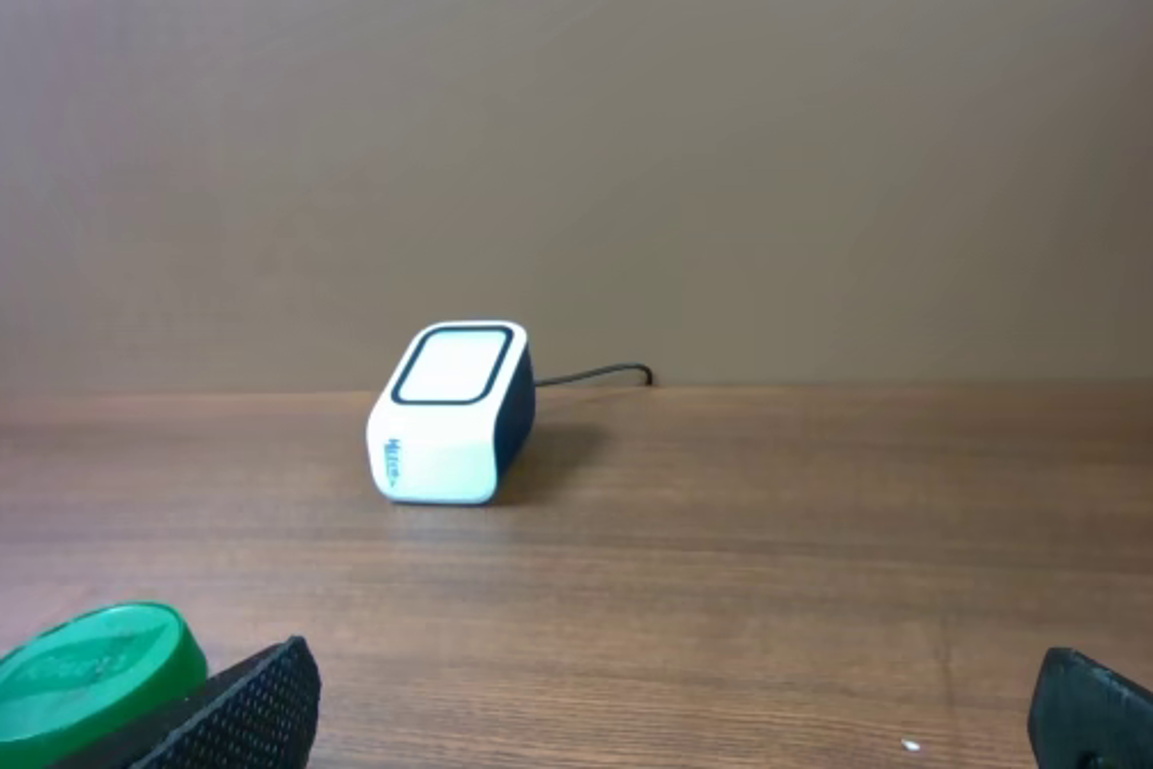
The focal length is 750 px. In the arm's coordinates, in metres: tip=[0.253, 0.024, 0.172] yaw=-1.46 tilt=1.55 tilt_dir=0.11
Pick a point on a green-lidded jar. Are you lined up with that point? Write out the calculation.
Green-lidded jar: at (110, 664)
Where the gripper would land if it went straight down: below the picture
Error right in the picture ~ -0.202 m
Error up in the picture ~ 0.118 m
Picture right, in the arm's axes = (cos(yaw), sin(yaw)) = (cos(-1.46), sin(-1.46)) = (0.111, -0.994)
Picture up, in the arm's axes = (-sin(yaw), cos(yaw)) = (0.994, 0.111)
Move = error right * picture right + error up * picture up = -0.202 * (0.111, -0.994) + 0.118 * (0.994, 0.111) = (0.095, 0.214) m
New position = tip + move = (0.253, 0.024) + (0.095, 0.214) = (0.348, 0.238) m
Length of the move = sqrt(0.095**2 + 0.214**2) = 0.234 m
Lined up (within 0.02 m)? 0.234 >= 0.02, so no
